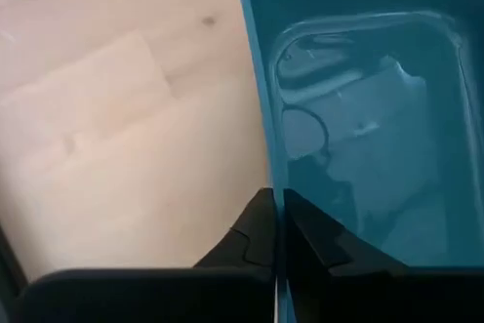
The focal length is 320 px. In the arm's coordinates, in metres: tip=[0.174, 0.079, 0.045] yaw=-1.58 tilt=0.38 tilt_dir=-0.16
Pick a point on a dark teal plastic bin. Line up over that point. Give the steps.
Dark teal plastic bin: pixel (407, 62)
Going straight down, the gripper lands at: (264, 189)
Error right in the picture ≈ 0.076 m
Error up in the picture ≈ 0.067 m
Picture right, in the arm's axes = (cos(yaw), sin(yaw)) = (cos(-1.58), sin(-1.58)) = (-0.009, -1.000)
Picture up, in the arm's axes = (-sin(yaw), cos(yaw)) = (1.000, -0.009)
Move = error right * picture right + error up * picture up = 0.076 * (-0.009, -1.000) + 0.067 * (1.000, -0.009) = (0.066, -0.077) m
Goal = tip + move = (0.174, 0.079) + (0.066, -0.077) = (0.240, 0.002) m
Distance to move = sqrt(0.066^2 + (-0.077)^2) = 0.101 m
Already lined up (within 0.02 m)? 0.101 >= 0.02, so no
